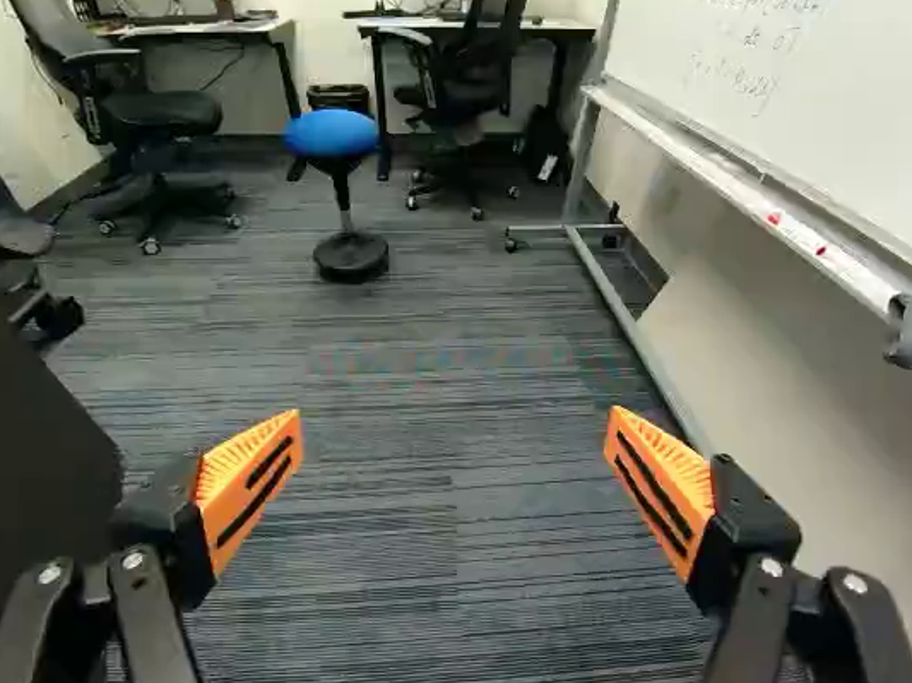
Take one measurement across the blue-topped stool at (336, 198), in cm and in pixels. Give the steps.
Real size ~ 61.5 cm
Opposite edges: (330, 109), (343, 282)
Apparent size = sqrt((343 - 330)**2 + (282 - 109)**2) = 173 px
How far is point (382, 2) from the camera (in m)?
2.30
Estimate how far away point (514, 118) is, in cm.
279.6
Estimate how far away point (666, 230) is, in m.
1.56
